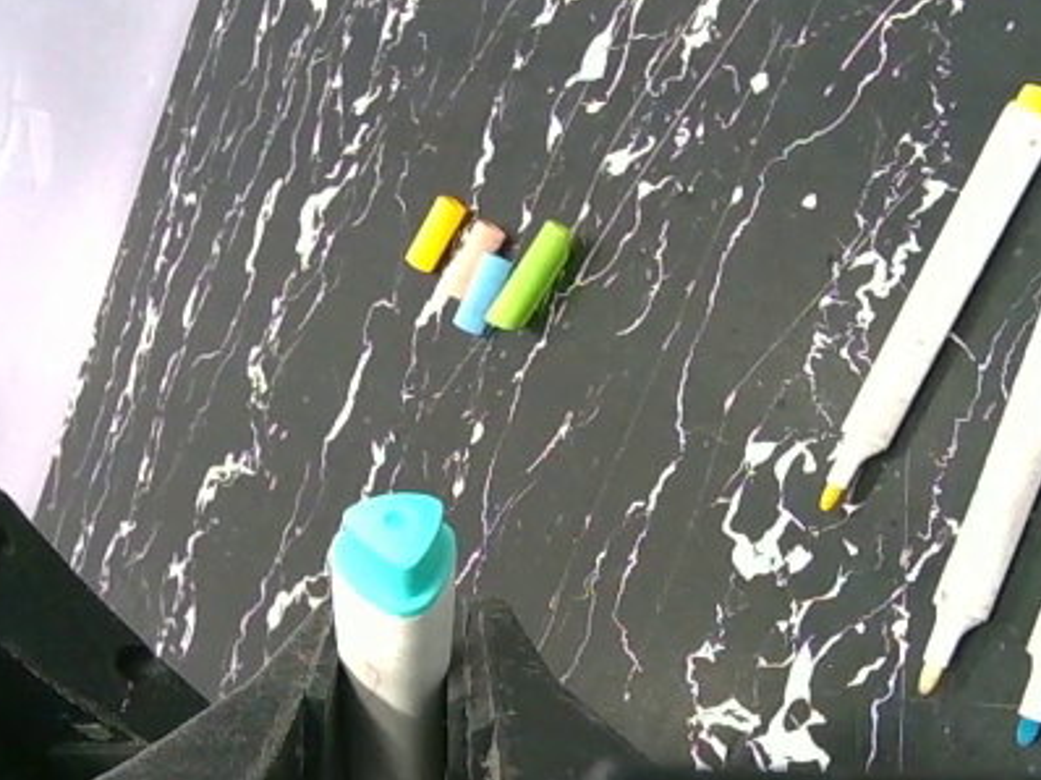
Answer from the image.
need width of the teal cap at (393, 548)
Use meters. Reply in plain English. In reality, the teal cap at (393, 548) is 0.013 m wide.
What's the distance from my viewpoint to the teal cap at (393, 548)? Use meters. Reply in plain English. Measured from the camera, the teal cap at (393, 548) is 0.109 m away.
What's the distance to the white pen at (1021, 137) from the camera position? Use meters. Reply in plain English. The distance between the lens and the white pen at (1021, 137) is 0.242 m.
